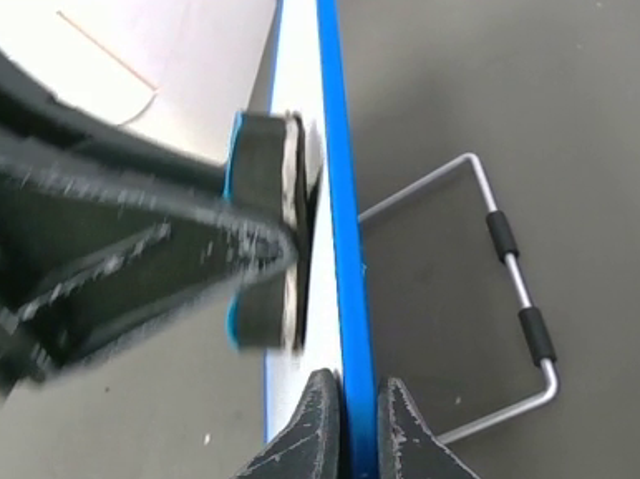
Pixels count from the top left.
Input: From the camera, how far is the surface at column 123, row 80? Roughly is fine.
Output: 46 cm
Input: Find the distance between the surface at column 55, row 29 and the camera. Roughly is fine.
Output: 43 cm
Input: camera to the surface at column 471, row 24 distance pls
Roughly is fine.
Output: 42 cm
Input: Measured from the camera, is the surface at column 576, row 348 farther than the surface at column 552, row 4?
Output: Nope
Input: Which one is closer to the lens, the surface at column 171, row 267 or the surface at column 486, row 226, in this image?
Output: The surface at column 171, row 267
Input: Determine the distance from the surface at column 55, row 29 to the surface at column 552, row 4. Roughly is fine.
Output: 30 cm
